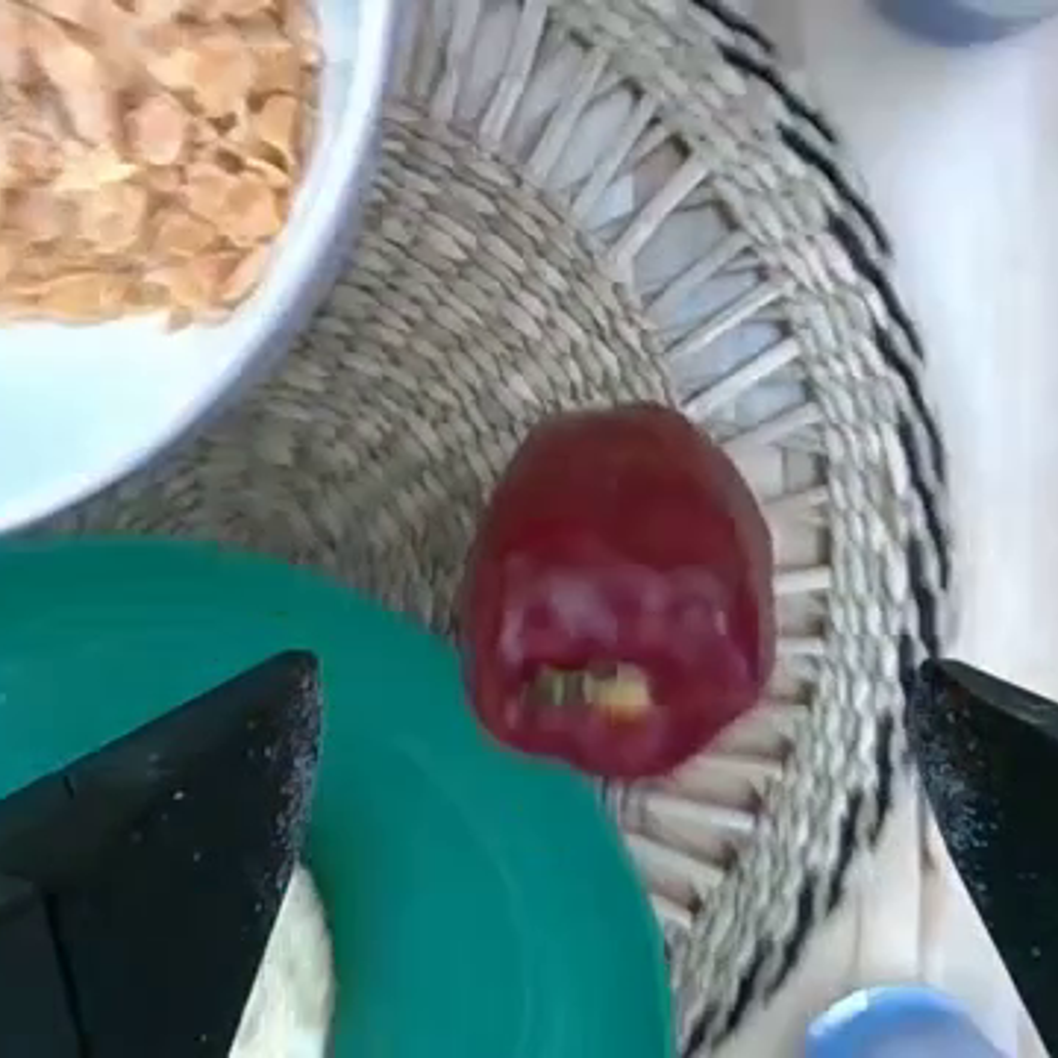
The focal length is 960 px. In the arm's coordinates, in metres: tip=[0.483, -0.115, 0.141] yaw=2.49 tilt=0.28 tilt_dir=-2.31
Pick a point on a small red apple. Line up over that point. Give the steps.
Small red apple: pixel (618, 589)
Where the gripper would land: (588, 615)
Gap right in the picture ≈ 0.006 m
Gap up in the picture ≈ 0.004 m
Picture right, in the arm's axes = (cos(yaw), sin(yaw)) = (cos(2.49), sin(2.49)) = (-0.795, 0.606)
Picture up, in the arm's axes = (-sin(yaw), cos(yaw)) = (-0.606, -0.795)
Move = gap right · picture right + gap up · picture up = 0.006 · (-0.795, 0.606) + 0.004 · (-0.606, -0.795) = (-0.007, 0.000) m
Goal = tip + move = (0.483, -0.115) + (-0.007, 0.000) = (0.476, -0.115) m
Distance to move = √((-0.007)² + 0.000²) = 0.007 m
Already lined up (within 0.02 m)? 0.007 < 0.02, so yes
